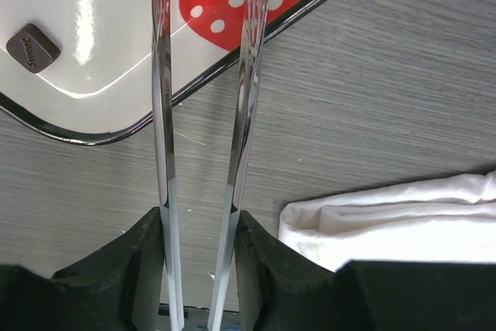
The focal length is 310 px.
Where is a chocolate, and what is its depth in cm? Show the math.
Location: (32, 47)
Opposite edges: (18, 63), (46, 35)
Size in the image = √((46 - 18)² + (63 - 35)²) = 40 px
True size ≈ 1.9 cm
Distance from the camera = focal length × true size / size in the image = 310 × 1.9 / 40 = 14.7 cm
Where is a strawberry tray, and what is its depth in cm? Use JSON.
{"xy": [98, 87], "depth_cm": 16.4}
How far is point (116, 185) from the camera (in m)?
0.232
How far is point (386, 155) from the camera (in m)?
0.201
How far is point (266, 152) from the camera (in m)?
0.202
